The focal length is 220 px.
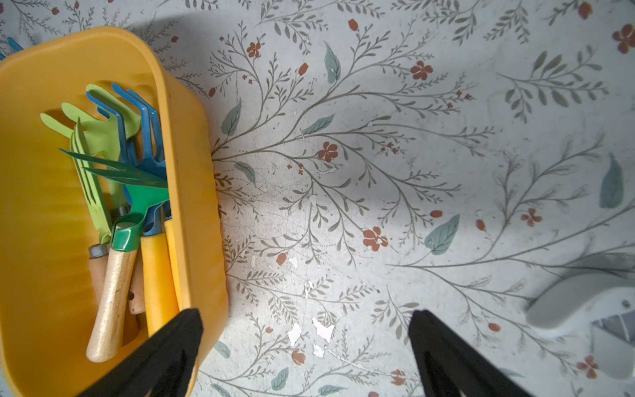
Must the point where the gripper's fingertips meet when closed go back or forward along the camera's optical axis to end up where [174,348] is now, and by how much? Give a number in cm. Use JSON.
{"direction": "back", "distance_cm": 1.7}

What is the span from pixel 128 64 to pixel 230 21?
92mm

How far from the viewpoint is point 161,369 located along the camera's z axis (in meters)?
0.072

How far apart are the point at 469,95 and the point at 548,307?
15.1 cm

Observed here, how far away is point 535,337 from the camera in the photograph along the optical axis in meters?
0.165

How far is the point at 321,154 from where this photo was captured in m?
0.192

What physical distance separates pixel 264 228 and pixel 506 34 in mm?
236

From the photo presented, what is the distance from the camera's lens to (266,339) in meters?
0.203

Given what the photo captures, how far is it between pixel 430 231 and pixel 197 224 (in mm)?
179

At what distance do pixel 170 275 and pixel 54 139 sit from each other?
0.166 m

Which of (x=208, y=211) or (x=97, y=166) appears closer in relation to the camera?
(x=208, y=211)

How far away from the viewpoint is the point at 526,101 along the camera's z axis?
0.163 m

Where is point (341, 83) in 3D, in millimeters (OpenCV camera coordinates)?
(27, -87, 187)

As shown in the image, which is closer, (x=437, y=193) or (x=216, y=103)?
(x=437, y=193)

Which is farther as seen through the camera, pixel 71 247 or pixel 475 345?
pixel 71 247

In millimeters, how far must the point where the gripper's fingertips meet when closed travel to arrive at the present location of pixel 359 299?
107

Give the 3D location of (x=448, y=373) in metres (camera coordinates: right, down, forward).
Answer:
(0.047, 0.055, 0.074)

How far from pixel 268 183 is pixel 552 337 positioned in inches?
8.81

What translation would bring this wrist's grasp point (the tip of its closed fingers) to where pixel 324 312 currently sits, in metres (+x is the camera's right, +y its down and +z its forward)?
(0.014, 0.045, 0.098)

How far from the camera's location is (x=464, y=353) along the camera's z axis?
67 mm

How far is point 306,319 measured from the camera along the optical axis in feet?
0.644

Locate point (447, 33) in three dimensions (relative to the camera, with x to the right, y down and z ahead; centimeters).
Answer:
(10.8, -11.6, 17.2)

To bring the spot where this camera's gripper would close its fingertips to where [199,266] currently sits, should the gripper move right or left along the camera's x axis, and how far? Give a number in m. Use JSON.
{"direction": "left", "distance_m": 0.078}

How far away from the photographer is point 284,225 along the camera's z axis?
198mm

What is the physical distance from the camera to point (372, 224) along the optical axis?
18.5 cm
